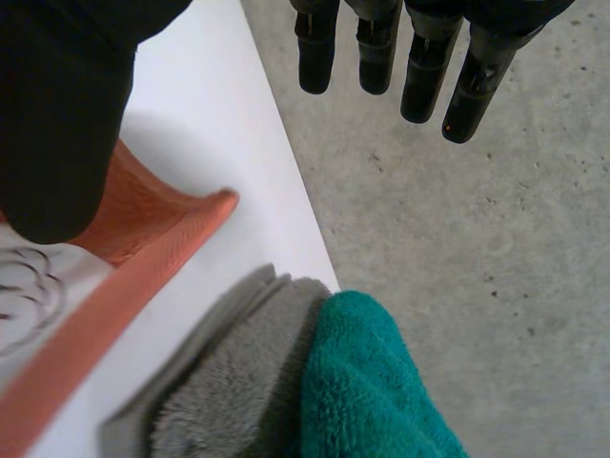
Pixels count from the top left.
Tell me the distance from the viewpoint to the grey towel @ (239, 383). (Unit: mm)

about 154 mm

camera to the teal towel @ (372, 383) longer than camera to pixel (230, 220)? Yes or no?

no

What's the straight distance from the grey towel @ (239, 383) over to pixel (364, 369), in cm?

about 5.3 cm

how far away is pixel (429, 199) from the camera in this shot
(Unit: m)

about 0.513 m

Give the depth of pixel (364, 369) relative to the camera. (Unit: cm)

about 16.2 cm

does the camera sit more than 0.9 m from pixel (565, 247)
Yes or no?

no

